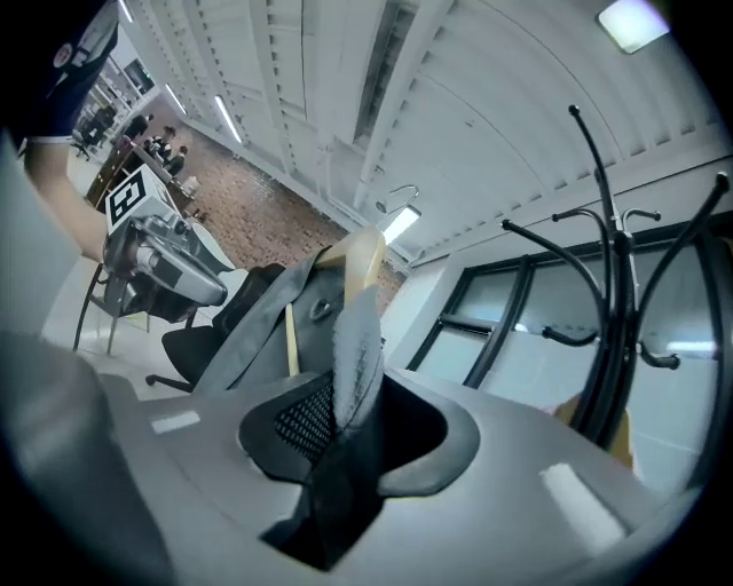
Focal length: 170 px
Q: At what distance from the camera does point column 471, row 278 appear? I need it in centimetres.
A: It's 222.2 centimetres away.
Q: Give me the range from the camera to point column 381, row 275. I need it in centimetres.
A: Close to 354.7 centimetres.
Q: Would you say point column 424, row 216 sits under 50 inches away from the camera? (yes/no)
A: No.
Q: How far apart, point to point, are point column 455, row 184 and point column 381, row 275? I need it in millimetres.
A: Around 2230 millimetres.
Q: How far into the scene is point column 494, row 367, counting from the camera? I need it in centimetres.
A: Around 114.2 centimetres.
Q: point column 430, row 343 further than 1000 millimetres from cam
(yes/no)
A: Yes.
